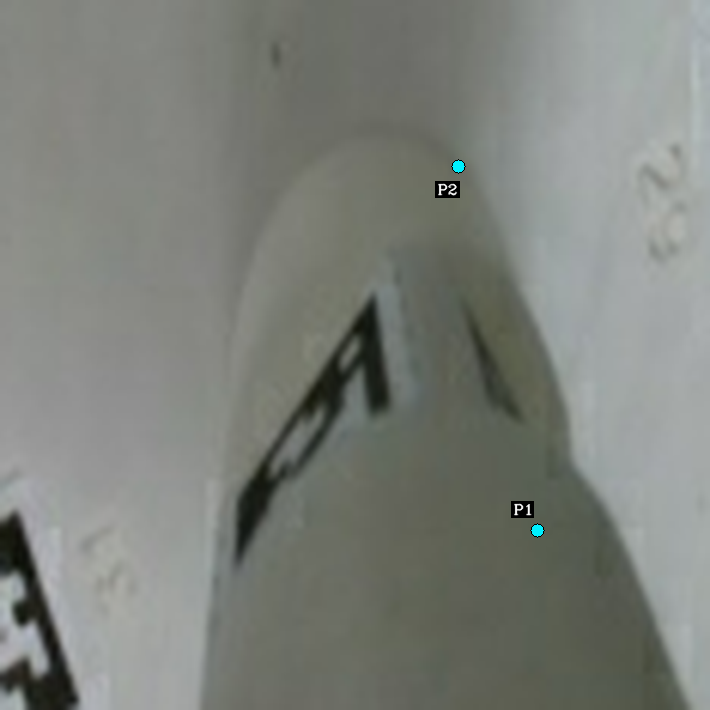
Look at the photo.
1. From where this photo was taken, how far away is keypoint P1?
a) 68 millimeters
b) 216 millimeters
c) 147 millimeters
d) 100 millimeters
a) 68 millimeters
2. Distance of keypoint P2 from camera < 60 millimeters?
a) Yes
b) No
b) No
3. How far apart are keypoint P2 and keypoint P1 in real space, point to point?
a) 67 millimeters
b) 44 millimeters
a) 67 millimeters
